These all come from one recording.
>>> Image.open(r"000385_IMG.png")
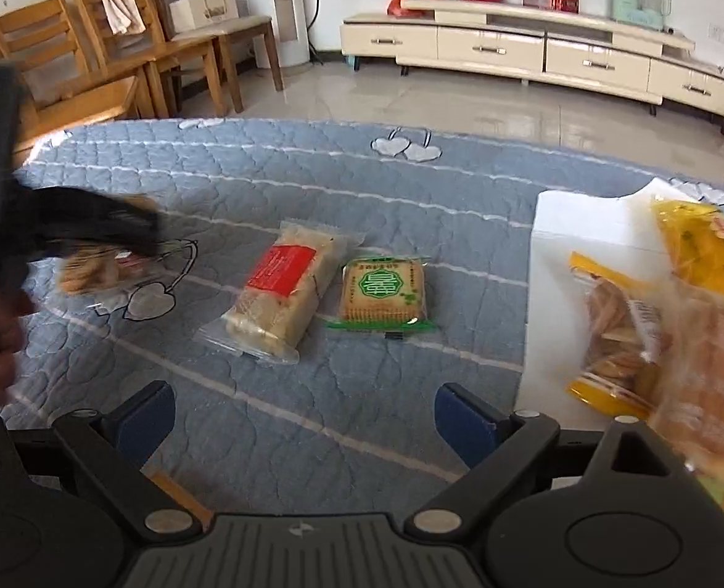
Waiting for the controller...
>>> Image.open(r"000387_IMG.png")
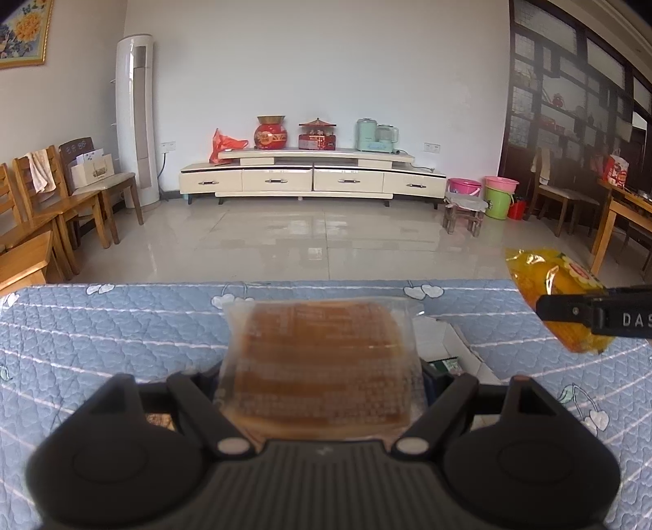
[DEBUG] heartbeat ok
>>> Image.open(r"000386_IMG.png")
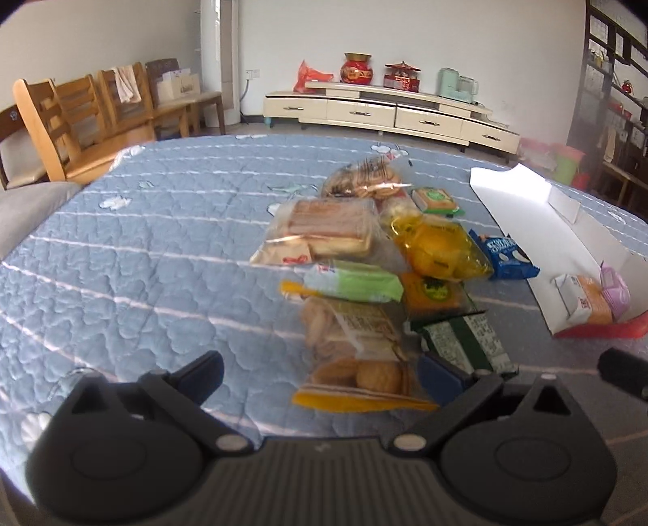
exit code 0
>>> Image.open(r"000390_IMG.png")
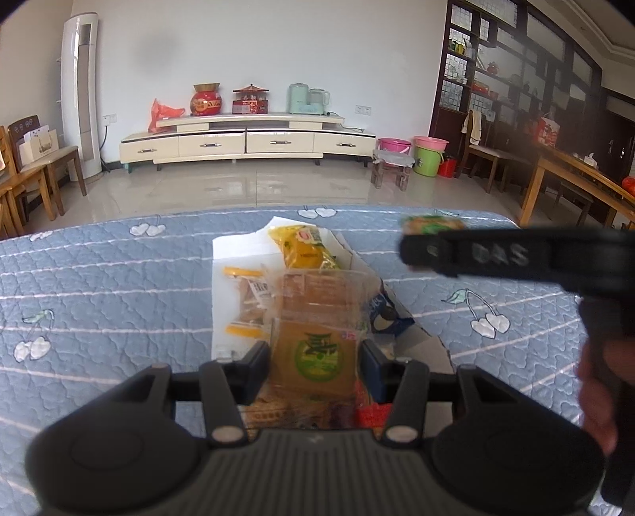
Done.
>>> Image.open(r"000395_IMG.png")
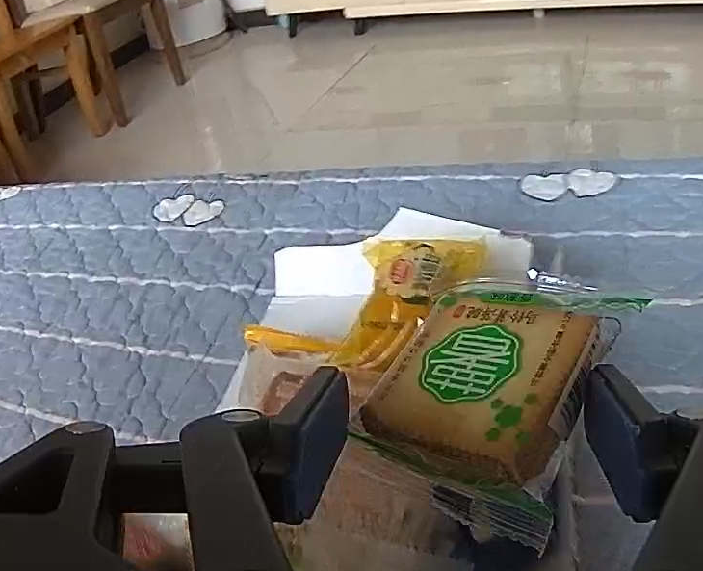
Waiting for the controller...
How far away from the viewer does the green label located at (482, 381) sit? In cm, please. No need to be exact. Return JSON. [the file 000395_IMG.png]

{"answer_cm": 13}

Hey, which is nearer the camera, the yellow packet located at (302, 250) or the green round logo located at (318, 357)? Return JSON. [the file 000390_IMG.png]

{"answer": "green round logo"}

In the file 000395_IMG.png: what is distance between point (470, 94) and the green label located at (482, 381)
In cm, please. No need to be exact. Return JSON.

{"answer_cm": 197}

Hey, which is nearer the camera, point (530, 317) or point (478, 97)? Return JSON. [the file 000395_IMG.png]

{"answer": "point (530, 317)"}

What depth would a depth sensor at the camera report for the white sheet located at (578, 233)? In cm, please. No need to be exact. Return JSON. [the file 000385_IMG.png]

{"answer_cm": 29}

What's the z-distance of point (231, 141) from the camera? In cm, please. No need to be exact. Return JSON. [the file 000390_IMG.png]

{"answer_cm": 216}

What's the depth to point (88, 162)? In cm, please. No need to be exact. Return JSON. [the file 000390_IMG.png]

{"answer_cm": 196}

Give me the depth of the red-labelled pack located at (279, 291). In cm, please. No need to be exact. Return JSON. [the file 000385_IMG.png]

{"answer_cm": 22}

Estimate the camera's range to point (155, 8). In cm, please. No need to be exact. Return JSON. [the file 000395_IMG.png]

{"answer_cm": 236}

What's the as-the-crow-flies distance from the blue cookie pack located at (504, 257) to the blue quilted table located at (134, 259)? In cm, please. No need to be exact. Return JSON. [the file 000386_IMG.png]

{"answer_cm": 33}

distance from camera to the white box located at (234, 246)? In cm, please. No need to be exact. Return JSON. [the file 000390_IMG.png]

{"answer_cm": 37}

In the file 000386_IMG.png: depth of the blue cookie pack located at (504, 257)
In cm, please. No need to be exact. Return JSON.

{"answer_cm": 22}

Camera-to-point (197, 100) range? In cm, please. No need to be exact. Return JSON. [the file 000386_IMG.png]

{"answer_cm": 170}

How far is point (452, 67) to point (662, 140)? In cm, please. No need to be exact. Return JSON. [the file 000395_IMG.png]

{"answer_cm": 83}

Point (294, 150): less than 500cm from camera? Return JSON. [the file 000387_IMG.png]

{"answer": true}

